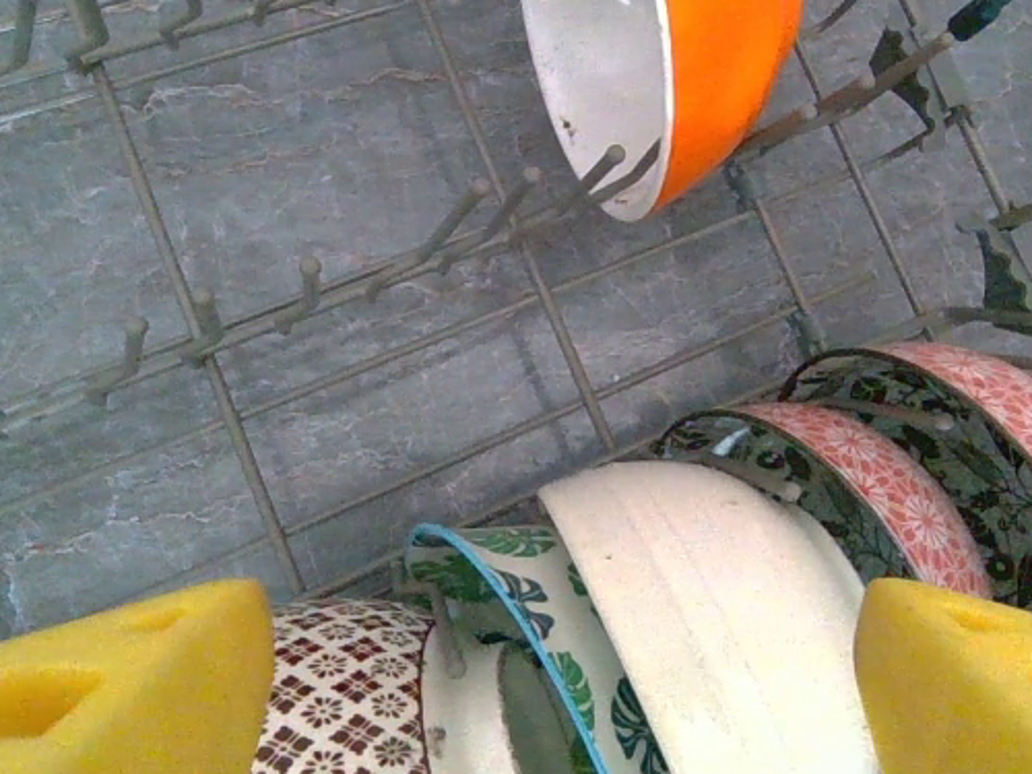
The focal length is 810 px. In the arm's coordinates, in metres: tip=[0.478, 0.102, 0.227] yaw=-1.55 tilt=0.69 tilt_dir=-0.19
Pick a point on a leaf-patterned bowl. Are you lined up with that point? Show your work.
Leaf-patterned bowl: pixel (556, 642)
Spot straight below the gripper: (493, 557)
Offset right in the image ~ 0.013 m
Offset up in the image ~ -0.017 m
Image right, in the arm's axes = (cos(yaw), sin(yaw)) = (cos(-1.55), sin(-1.55)) = (0.021, -1.000)
Image up, in the arm's axes = (-sin(yaw), cos(yaw)) = (1.000, 0.021)
Move = offset right * image right + offset up * image up = 0.013 * (0.021, -1.000) + (-0.017) * (1.000, 0.021) = (-0.017, -0.013) m
Target = tip + move = (0.478, 0.102) + (-0.017, -0.013) = (0.461, 0.089) m
Distance to move = sqrt((-0.017)**2 + (-0.013)**2) = 0.021 m
Lined up (within 0.02 m)? 0.021 >= 0.02, so no
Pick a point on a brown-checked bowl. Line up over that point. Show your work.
Brown-checked bowl: pixel (339, 725)
Spot straight below the gripper: (493, 557)
Offset right in the image ~ -0.032 m
Offset up in the image ~ -0.032 m
Image right, in the arm's axes = (cos(yaw), sin(yaw)) = (cos(-1.55), sin(-1.55)) = (0.021, -1.000)
Image up, in the arm's axes = (-sin(yaw), cos(yaw)) = (1.000, 0.021)
Move = offset right * image right + offset up * image up = -0.032 * (0.021, -1.000) + (-0.032) * (1.000, 0.021) = (-0.033, 0.031) m
Target = tip + move = (0.478, 0.102) + (-0.033, 0.031) = (0.445, 0.133) m
Distance to move = sqrt((-0.033)**2 + 0.031**2) = 0.045 m
Lined up before the move (within 0.02 m)? 0.045 >= 0.02, so no
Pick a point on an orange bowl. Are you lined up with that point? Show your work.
Orange bowl: pixel (669, 3)
Spot straight below the gripper: (493, 557)
Offset right in the image ~ 0.034 m
Offset up in the image ~ 0.121 m
Image right, in the arm's axes = (cos(yaw), sin(yaw)) = (cos(-1.55), sin(-1.55)) = (0.021, -1.000)
Image up, in the arm's axes = (-sin(yaw), cos(yaw)) = (1.000, 0.021)
Move = offset right * image right + offset up * image up = 0.034 * (0.021, -1.000) + 0.121 * (1.000, 0.021) = (0.122, -0.031) m
Target = tip + move = (0.478, 0.102) + (0.122, -0.031) = (0.600, 0.071) m
Distance to move = sqrt(0.122**2 + (-0.031)**2) = 0.126 m
Lined up (within 0.02 m)? 0.126 >= 0.02, so no
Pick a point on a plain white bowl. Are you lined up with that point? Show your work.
Plain white bowl: pixel (721, 642)
Spot straight below the gripper: (493, 557)
Offset right in the image ~ 0.046 m
Offset up in the image ~ -0.016 m
Image right, in the arm's axes = (cos(yaw), sin(yaw)) = (cos(-1.55), sin(-1.55)) = (0.021, -1.000)
Image up, in the arm's axes = (-sin(yaw), cos(yaw)) = (1.000, 0.021)
Move = offset right * image right + offset up * image up = 0.046 * (0.021, -1.000) + (-0.016) * (1.000, 0.021) = (-0.015, -0.046) m
Target = tip + move = (0.478, 0.102) + (-0.015, -0.046) = (0.463, 0.056) m
Distance to move = sqrt((-0.015)**2 + (-0.046)**2) = 0.048 m
Lined up (within 0.02 m)? 0.048 >= 0.02, so no
